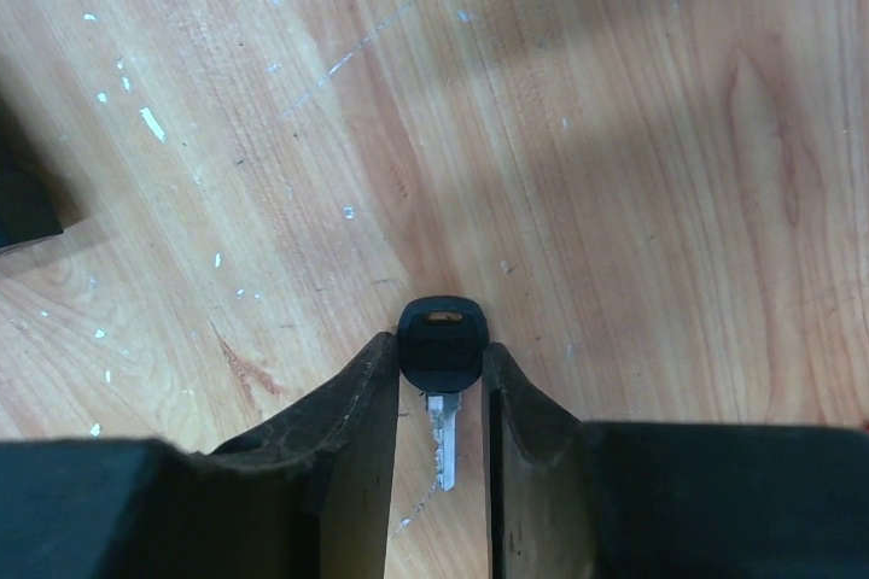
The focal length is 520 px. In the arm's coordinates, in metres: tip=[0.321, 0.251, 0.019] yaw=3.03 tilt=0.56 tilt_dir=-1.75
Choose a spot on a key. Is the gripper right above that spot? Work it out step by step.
Key: pixel (443, 326)
Where the gripper would land: (441, 349)
Offset right in the picture ~ 0.001 m
Offset up in the picture ~ 0.008 m
Picture right, in the arm's axes = (cos(yaw), sin(yaw)) = (cos(3.03), sin(3.03)) = (-0.994, 0.111)
Picture up, in the arm's axes = (-sin(yaw), cos(yaw)) = (-0.111, -0.994)
Move = offset right * picture right + offset up * picture up = 0.001 * (-0.994, 0.111) + 0.008 * (-0.111, -0.994) = (-0.002, -0.008) m
Goal = tip + move = (0.321, 0.251) + (-0.002, -0.008) = (0.319, 0.243) m
Length of the move = sqrt((-0.002)**2 + (-0.008)**2) = 0.008 m
Lined up (within 0.02 m)? 0.008 < 0.02, so yes
